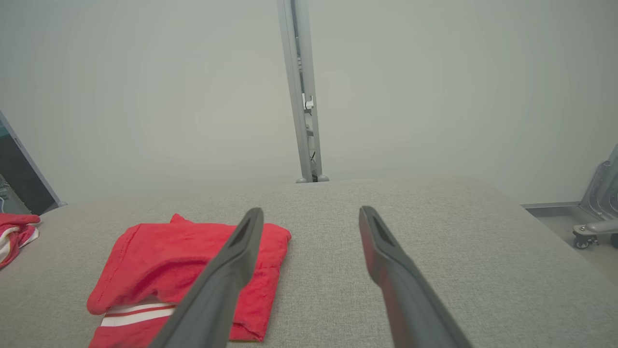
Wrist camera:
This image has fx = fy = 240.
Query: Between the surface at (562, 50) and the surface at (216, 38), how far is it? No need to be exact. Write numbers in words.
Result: ninety-three centimetres
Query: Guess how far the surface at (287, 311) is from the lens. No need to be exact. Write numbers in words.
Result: twenty-five centimetres
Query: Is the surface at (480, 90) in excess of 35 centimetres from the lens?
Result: yep
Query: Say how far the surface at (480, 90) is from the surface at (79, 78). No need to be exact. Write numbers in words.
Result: one hundred eighteen centimetres
